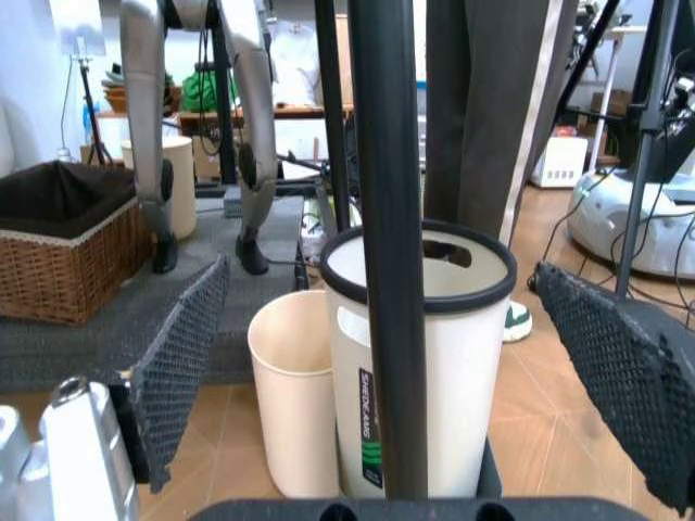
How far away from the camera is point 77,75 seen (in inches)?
87.70

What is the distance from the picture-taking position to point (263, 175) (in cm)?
94.3

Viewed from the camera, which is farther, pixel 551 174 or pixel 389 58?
pixel 551 174

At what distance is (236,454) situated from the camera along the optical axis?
0.742m

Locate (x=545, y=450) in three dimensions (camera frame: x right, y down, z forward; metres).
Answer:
(0.447, 0.313, 0.761)

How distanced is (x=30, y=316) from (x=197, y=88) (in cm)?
148.1

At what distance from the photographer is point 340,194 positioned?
939 mm

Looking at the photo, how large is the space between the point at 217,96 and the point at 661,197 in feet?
6.201

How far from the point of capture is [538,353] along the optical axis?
1.016 metres

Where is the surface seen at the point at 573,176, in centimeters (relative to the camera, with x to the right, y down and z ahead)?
(152.6, -42.5, 228.4)

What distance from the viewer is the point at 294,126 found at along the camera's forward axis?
7.253 feet

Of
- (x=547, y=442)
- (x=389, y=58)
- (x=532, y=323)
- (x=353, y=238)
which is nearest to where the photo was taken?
(x=389, y=58)

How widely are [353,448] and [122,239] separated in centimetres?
94.9

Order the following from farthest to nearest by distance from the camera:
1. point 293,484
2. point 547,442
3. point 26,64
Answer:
point 26,64
point 547,442
point 293,484

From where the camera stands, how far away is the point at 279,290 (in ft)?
3.439

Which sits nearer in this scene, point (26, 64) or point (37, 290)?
point (37, 290)

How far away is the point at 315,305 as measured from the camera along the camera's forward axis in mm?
726

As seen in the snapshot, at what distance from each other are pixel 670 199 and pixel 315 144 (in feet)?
5.759

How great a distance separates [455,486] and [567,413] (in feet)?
2.028

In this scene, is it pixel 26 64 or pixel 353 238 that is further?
pixel 26 64

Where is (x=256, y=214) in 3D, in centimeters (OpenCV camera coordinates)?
(-25.5, -10.6, 103.0)

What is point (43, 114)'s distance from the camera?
2.269 meters

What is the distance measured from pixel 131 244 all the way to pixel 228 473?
0.694 meters
